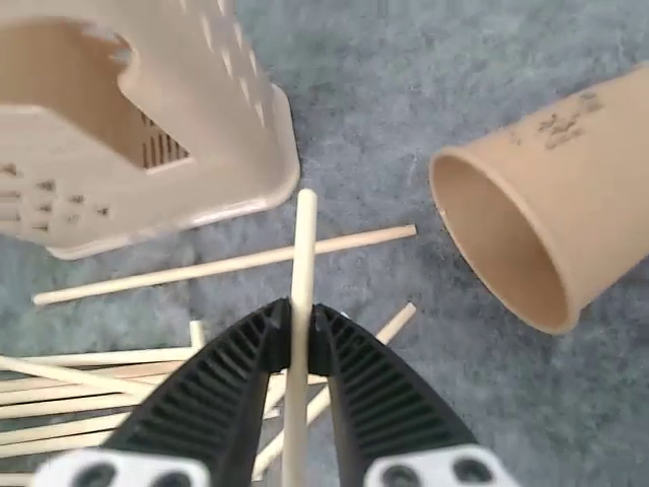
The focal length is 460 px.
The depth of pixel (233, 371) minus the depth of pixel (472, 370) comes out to -8.0 centimetres.
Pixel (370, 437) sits 8.5 centimetres from the camera.
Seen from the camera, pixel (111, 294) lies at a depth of 23.3 centimetres.
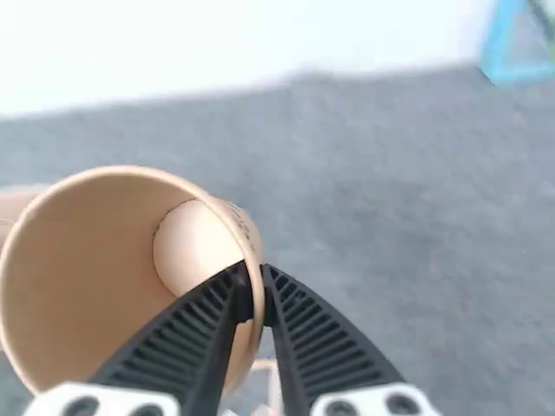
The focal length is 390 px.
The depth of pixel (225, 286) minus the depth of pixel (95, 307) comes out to -4.9 centimetres.
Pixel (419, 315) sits 33.5 centimetres from the camera.
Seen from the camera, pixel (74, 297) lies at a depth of 15.5 centimetres.
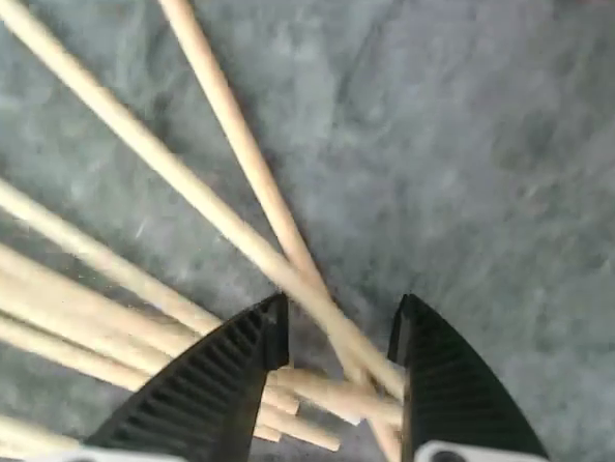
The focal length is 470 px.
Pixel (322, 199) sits 12.3 centimetres from the camera.
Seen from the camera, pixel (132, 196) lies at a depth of 12.4 centimetres.
